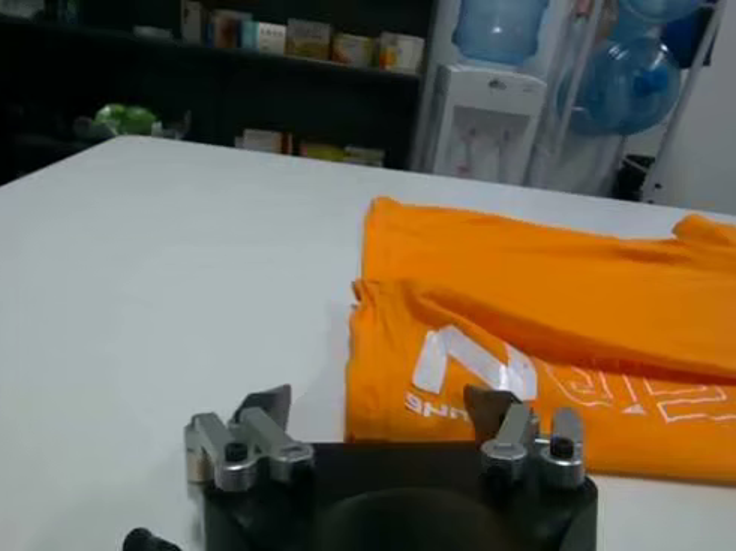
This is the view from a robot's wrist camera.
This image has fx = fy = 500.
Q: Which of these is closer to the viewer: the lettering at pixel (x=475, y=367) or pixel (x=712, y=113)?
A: the lettering at pixel (x=475, y=367)
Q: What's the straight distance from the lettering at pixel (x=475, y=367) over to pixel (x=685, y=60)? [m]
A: roughly 1.65 m
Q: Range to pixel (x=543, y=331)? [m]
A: roughly 0.29 m
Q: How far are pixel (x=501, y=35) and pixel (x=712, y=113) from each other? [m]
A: roughly 0.94 m
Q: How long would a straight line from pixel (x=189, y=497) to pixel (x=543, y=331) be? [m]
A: roughly 0.21 m
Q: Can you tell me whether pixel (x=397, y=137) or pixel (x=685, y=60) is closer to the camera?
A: pixel (x=685, y=60)
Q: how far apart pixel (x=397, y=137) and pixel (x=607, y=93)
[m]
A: roughly 0.73 m
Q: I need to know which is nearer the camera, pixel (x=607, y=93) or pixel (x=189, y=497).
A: pixel (x=189, y=497)
